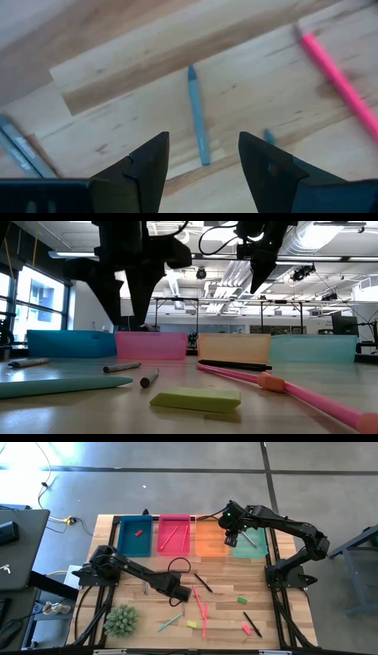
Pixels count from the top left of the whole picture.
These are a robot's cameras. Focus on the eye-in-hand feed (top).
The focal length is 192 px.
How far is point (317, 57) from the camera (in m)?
0.16
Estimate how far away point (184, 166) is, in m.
0.18
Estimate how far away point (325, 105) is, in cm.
16.6
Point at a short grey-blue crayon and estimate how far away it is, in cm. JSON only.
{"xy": [198, 118], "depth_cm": 16.8}
